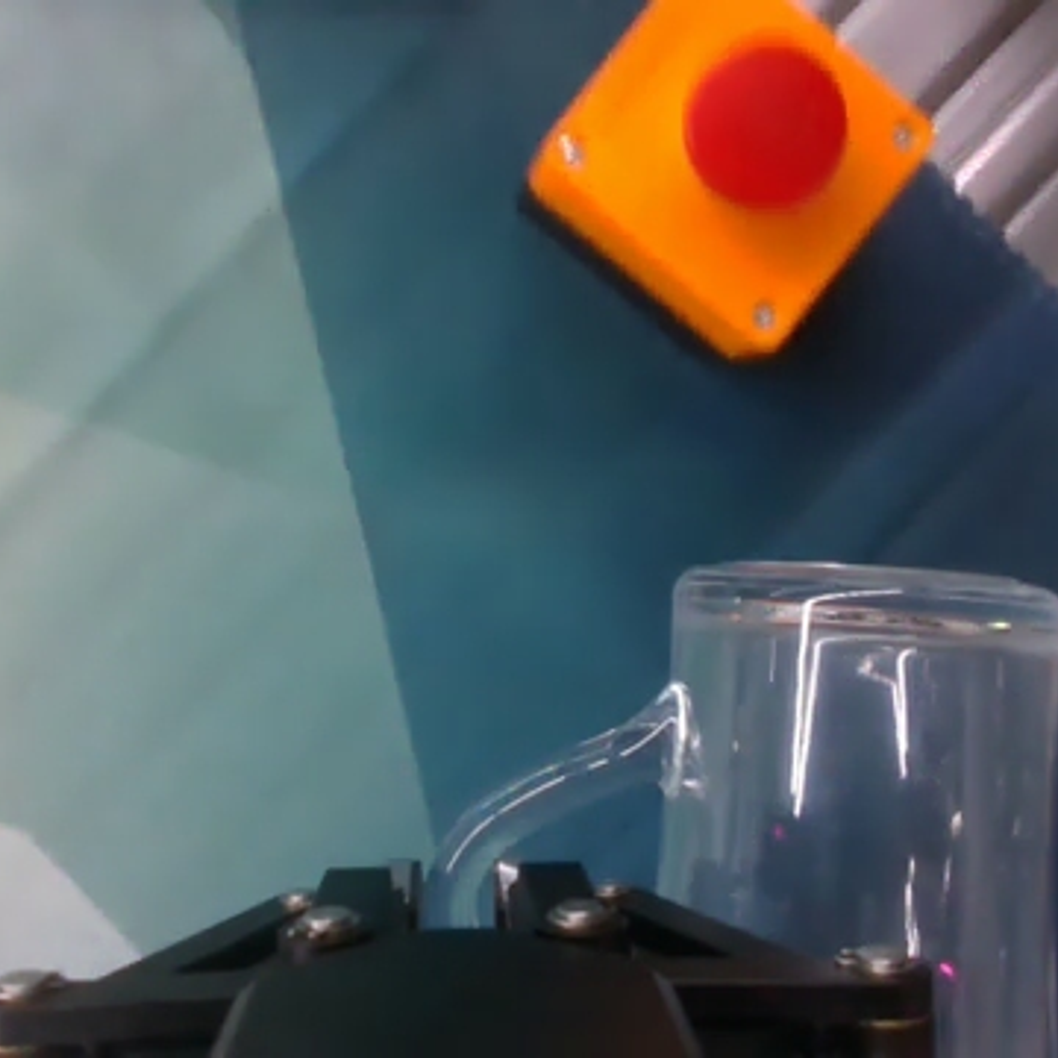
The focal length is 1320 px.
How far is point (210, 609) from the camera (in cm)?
40.3
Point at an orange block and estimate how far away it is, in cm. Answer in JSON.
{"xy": [736, 148], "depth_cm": 32.1}
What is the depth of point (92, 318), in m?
0.393
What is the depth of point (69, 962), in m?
0.406
